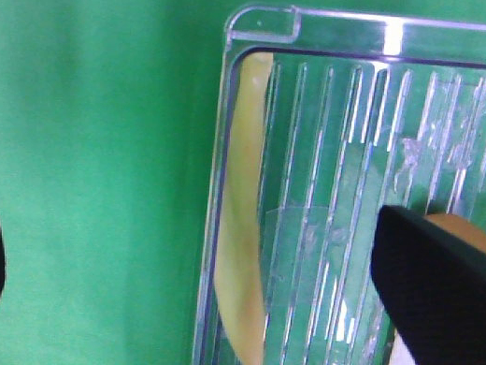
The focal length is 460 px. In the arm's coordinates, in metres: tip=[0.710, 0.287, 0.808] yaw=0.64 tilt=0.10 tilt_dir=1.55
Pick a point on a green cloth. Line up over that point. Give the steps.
Green cloth: pixel (57, 41)
Spot straight below the gripper: (173, 142)
Gap right in the picture ≈ -0.046 m
Gap up in the picture ≈ 0.042 m
Picture right, in the arm's axes = (cos(yaw), sin(yaw)) = (cos(0.64), sin(0.64)) = (0.802, 0.597)
Picture up, in the arm's axes = (-sin(yaw), cos(yaw)) = (-0.597, 0.802)
Move = gap right · picture right + gap up · picture up = -0.046 · (0.802, 0.597) + 0.042 · (-0.597, 0.802) = (-0.062, 0.006) m
Goal = tip + move = (0.710, 0.287) + (-0.062, 0.006) = (0.648, 0.293) m
Length of the move = √((-0.062)² + 0.006²) = 0.062 m
Already lined up (within 0.02 m)? 0.062 ≥ 0.02, so no
